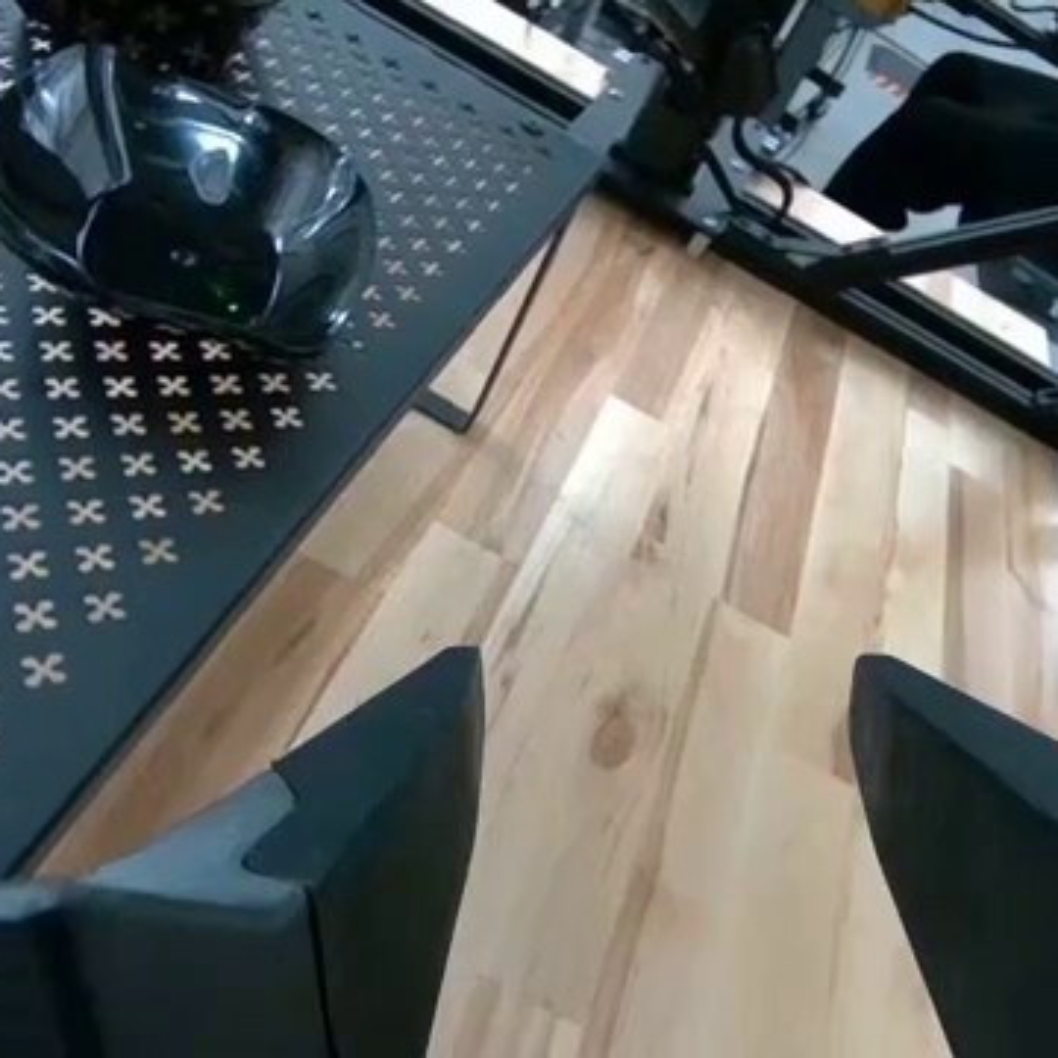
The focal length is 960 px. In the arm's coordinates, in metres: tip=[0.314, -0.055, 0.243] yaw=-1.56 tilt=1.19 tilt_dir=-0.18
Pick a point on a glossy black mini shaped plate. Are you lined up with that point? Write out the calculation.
Glossy black mini shaped plate: pixel (177, 204)
Going straight down, the gripper lands at: (448, 965)
Gap right in the image ≈ -0.094 m
Gap up in the image ≈ 0.145 m
Image right, in the arm's axes = (cos(yaw), sin(yaw)) = (cos(-1.56), sin(-1.56)) = (0.011, -1.000)
Image up, in the arm's axes = (-sin(yaw), cos(yaw)) = (1.000, 0.011)
Move = gap right × image right + gap up × image up = -0.094 × (0.011, -1.000) + 0.145 × (1.000, 0.011) = (0.144, 0.096) m
New position = tip + move = (0.314, -0.055) + (0.144, 0.096) = (0.458, 0.041) m
Length of the move = √(0.144² + 0.096²) = 0.173 m
Lined up (within 0.02 m)? 0.173 ≥ 0.02, so no
